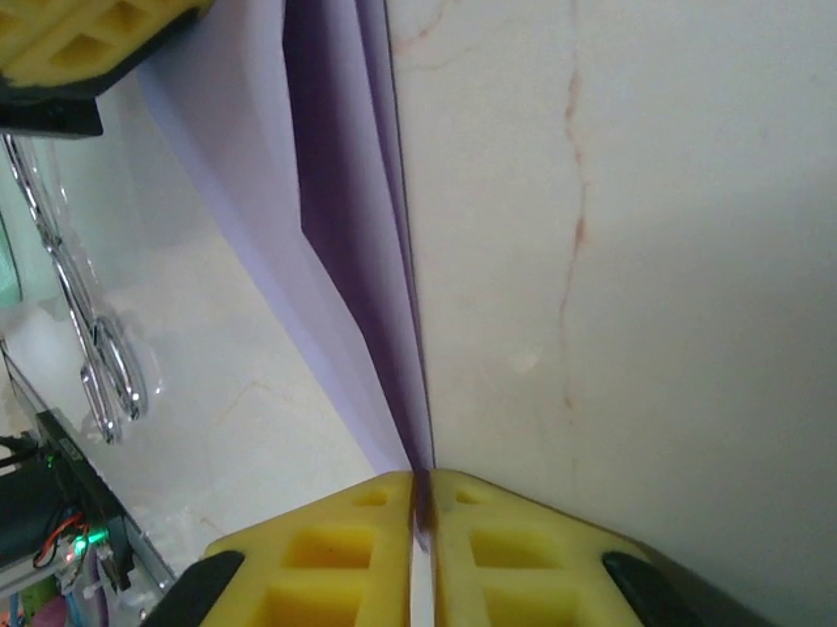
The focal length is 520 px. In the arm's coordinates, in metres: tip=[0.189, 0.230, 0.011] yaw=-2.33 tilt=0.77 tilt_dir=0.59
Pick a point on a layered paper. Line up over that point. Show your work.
Layered paper: pixel (343, 250)
Spot straight below the gripper: (423, 497)
Offset right in the picture ≈ -0.022 m
Offset up in the picture ≈ 0.042 m
Picture right, in the arm's axes = (cos(yaw), sin(yaw)) = (cos(-2.33), sin(-2.33)) = (-0.688, -0.725)
Picture up, in the arm's axes = (-sin(yaw), cos(yaw)) = (0.725, -0.688)
Move = offset right · picture right + offset up · picture up = -0.022 · (-0.688, -0.725) + 0.042 · (0.725, -0.688) = (0.046, -0.013) m
Goal = tip + move = (0.189, 0.230) + (0.046, -0.013) = (0.235, 0.217) m
Distance to move = √(0.046² + (-0.013)²) = 0.048 m
Lined up before moving (within 0.02 m)? 0.048 ≥ 0.02, so no
